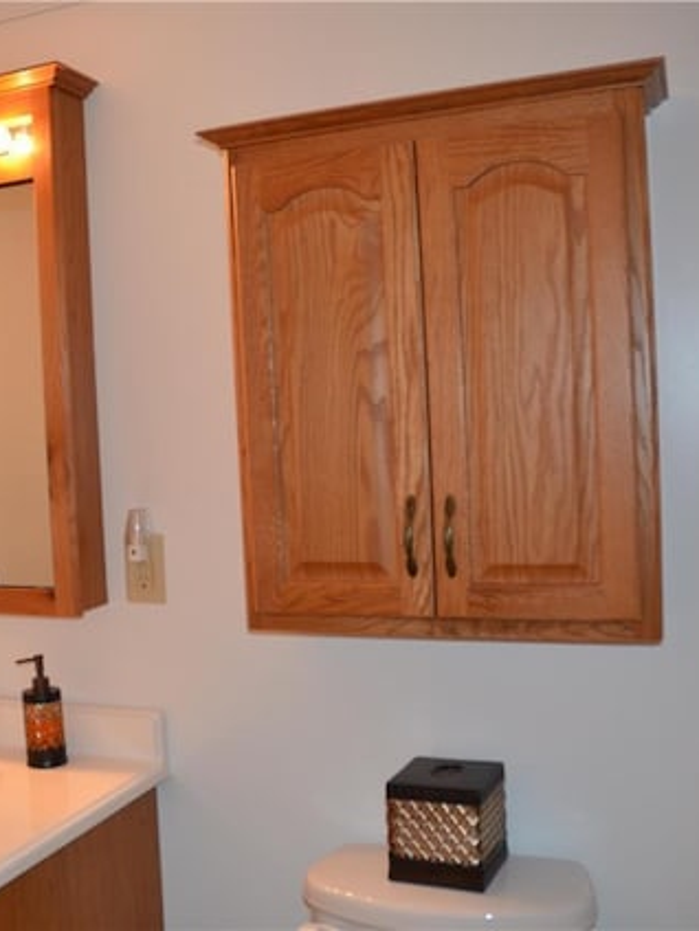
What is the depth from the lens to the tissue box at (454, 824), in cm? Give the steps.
Edge pixels: (447, 759), (447, 888)
True span across the view ≈ 20.0 cm
Span in pixels = 888 - 759 = 129 px
Focal length ≈ 1080 px
Depth = focal length * true span / span in pixels = 1080 * 20.0 / 129 = 167.4 cm
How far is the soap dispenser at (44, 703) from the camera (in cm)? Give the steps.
Edge pixels: (36, 654), (49, 769)
True span across the view ≈ 22.4 cm
Span in pixels = sqrt((49 - 36)^2 + (769 - 654)^2) = 116 px
Depth = focal length * true span / span in pixels = 1080 * 22.4 / 116 = 208.6 cm
